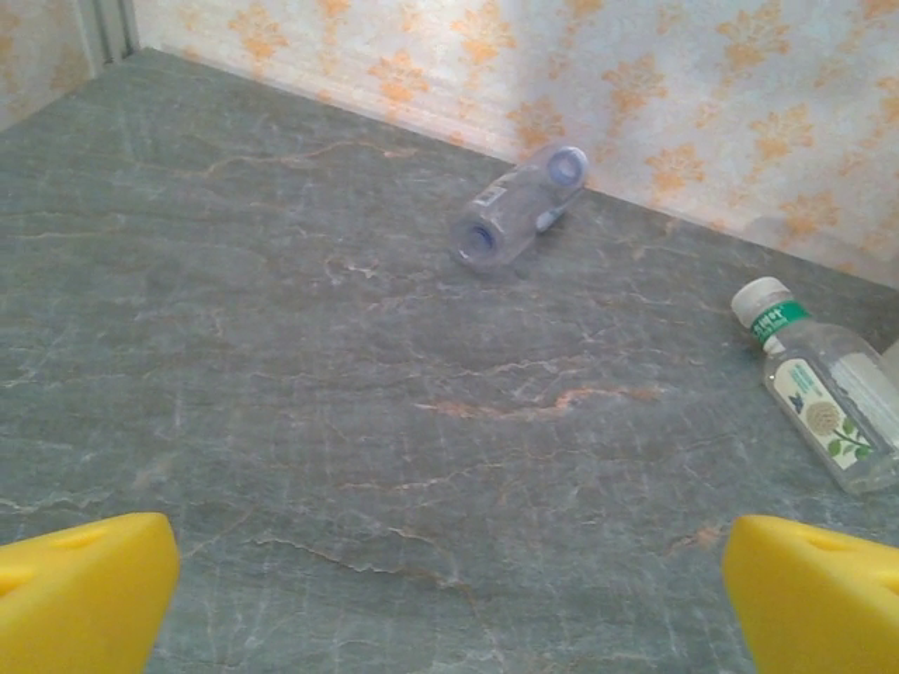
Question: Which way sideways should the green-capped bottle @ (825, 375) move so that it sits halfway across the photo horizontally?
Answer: Left.

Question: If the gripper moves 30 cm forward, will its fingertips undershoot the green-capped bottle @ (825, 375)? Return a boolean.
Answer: False

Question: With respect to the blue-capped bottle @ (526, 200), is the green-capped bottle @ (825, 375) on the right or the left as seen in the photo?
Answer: Right.

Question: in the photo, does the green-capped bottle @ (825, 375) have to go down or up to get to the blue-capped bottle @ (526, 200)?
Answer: Up.

